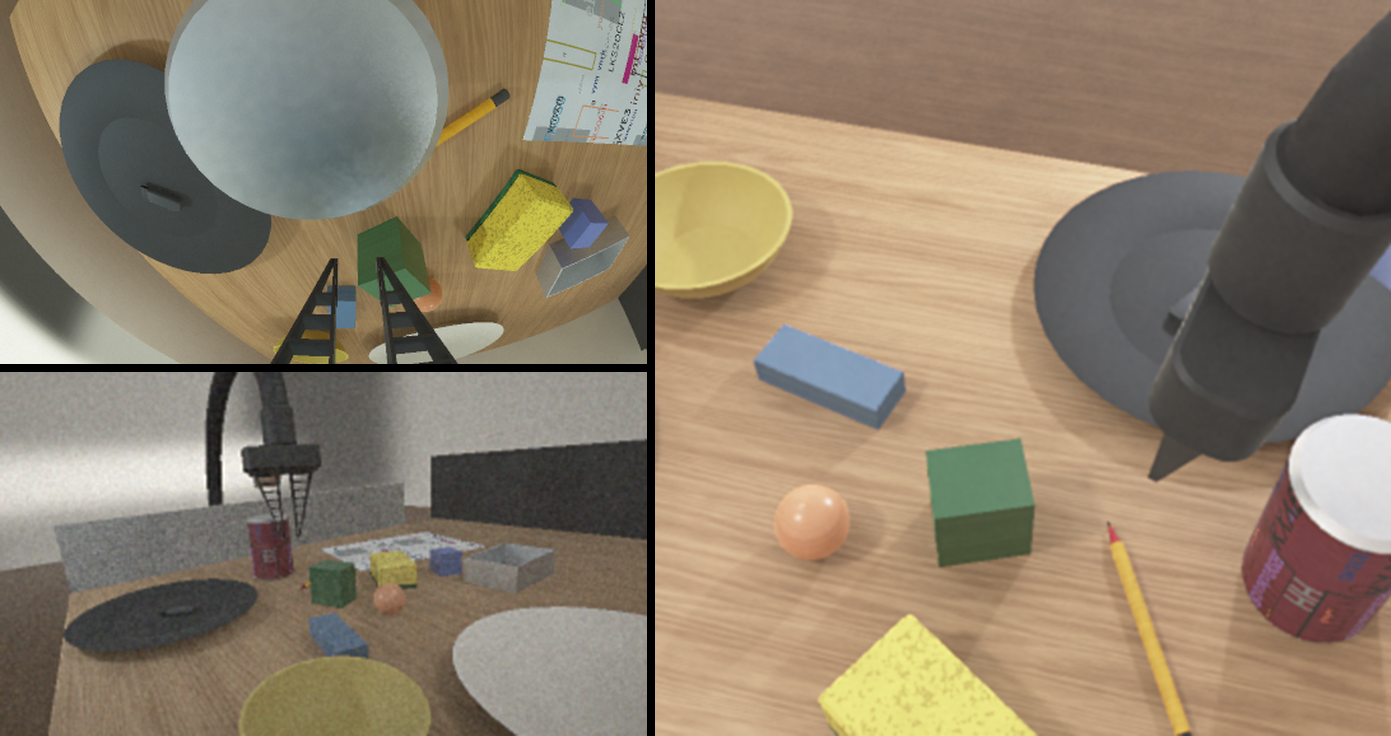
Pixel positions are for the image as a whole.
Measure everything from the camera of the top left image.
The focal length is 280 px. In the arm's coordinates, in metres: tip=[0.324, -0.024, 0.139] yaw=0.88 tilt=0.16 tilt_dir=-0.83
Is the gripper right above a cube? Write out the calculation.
Cube: pixel (582, 224)
Going straight down, the gripper lands at: (355, 168)
Error right in the picture ≈ 0.230 m
Error up in the picture ≈ -0.047 m
Picture right, in the arm's axes = (cos(yaw), sin(yaw)) = (cos(0.88), sin(0.88)) = (0.637, 0.771)
Picture up, in the arm's axes = (-sin(yaw), cos(yaw)) = (-0.771, 0.637)
Move = error right × picture right + error up × picture up = 0.230 × (0.637, 0.771) + (-0.047) × (-0.771, 0.637) = (0.183, 0.147) m
New position = tip + move = (0.324, -0.024) + (0.183, 0.147) = (0.507, 0.123) m
Length of the move = √(0.183² + 0.147²) = 0.235 m
Lined up (within 0.02 m)? 0.235 ≥ 0.02, so no
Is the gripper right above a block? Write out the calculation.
Block: pixel (398, 255)
Going straight down, the gripper lands at: (355, 168)
Error right in the picture ≈ 0.033 m
Error up in the picture ≈ -0.054 m
Picture right, in the arm's axes = (cos(yaw), sin(yaw)) = (cos(0.88), sin(0.88)) = (0.637, 0.771)
Picture up, in the arm's axes = (-sin(yaw), cos(yaw)) = (-0.771, 0.637)
Move = error right × picture right + error up × picture up = 0.033 × (0.637, 0.771) + (-0.054) × (-0.771, 0.637) = (0.063, -0.009) m
New position = tip + move = (0.324, -0.024) + (0.063, -0.009) = (0.387, -0.033) m
Length of the move = √(0.063² + (-0.009)²) = 0.064 m
Lined up (within 0.02 m)? 0.064 ≥ 0.02, so no
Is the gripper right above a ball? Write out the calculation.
Ball: pixel (430, 299)
Going straight down, the gripper lands at: (355, 168)
Error right in the picture ≈ 0.081 m
Error up in the picture ≈ -0.147 m
Picture right, in the arm's axes = (cos(yaw), sin(yaw)) = (cos(0.88), sin(0.88)) = (0.637, 0.771)
Picture up, in the arm's axes = (-sin(yaw), cos(yaw)) = (-0.771, 0.637)
Move = error right × picture right + error up × picture up = 0.081 × (0.637, 0.771) + (-0.147) × (-0.771, 0.637) = (0.165, -0.031) m
New position = tip + move = (0.324, -0.024) + (0.165, -0.031) = (0.489, -0.055) m
Length of the move = √(0.165² + (-0.031)²) = 0.168 m
Lined up (within 0.02 m)? 0.168 ≥ 0.02, so no
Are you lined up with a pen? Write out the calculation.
Pen: pixel (474, 115)
Going straight down, the gripper lands at: (355, 168)
Error right in the picture ≈ 0.079 m
Error up in the picture ≈ 0.049 m
Picture right, in the arm's axes = (cos(yaw), sin(yaw)) = (cos(0.88), sin(0.88)) = (0.637, 0.771)
Picture up, in the arm's axes = (-sin(yaw), cos(yaw)) = (-0.771, 0.637)
Move = error right × picture right + error up × picture up = 0.079 × (0.637, 0.771) + 0.049 × (-0.771, 0.637) = (0.013, 0.092) m
New position = tip + move = (0.324, -0.024) + (0.013, 0.092) = (0.337, 0.068) m
Length of the move = √(0.013² + 0.092²) = 0.093 m
Lined up (within 0.02 m)? 0.093 ≥ 0.02, so no
